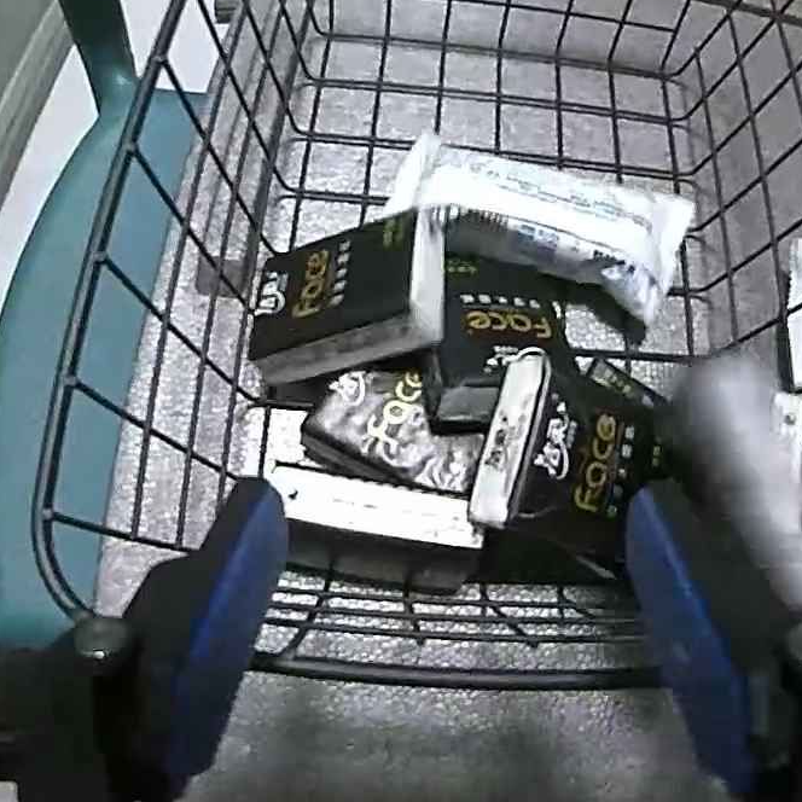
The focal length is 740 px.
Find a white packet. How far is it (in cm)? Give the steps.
Location: (597, 233)
Edges: (406, 157), (677, 265)
Apparent size = √((677 - 406)² + (265 - 157)²) = 292 px
Actual size ≈ 11.9 cm
Depth = focal length · actual size / apparent size = 740 · 11.9 / 292 = 30.2 cm
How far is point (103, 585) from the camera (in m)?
0.232
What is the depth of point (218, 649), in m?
0.086
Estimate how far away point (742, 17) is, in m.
0.411
